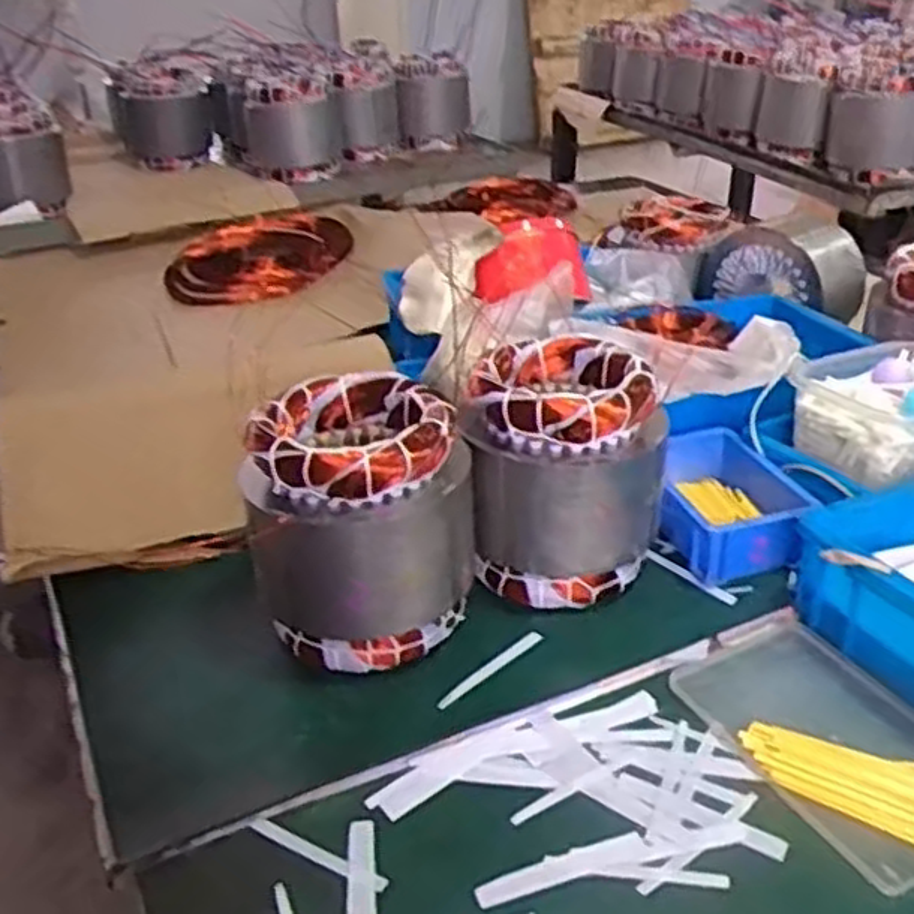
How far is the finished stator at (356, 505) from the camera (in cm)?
66.4
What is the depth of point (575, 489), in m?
0.66
